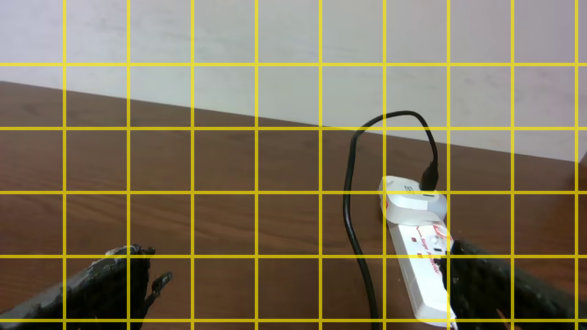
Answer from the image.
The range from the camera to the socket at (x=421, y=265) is 0.290 metres.
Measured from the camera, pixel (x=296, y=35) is 0.544 metres away.
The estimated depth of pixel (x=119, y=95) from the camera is 0.627 metres.
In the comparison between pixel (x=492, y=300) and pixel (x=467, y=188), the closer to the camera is pixel (x=492, y=300).
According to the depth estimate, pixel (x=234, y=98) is 0.613 metres from the camera.
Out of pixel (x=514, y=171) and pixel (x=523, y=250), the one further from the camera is pixel (x=514, y=171).
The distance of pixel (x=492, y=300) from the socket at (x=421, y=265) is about 0.246 metres.
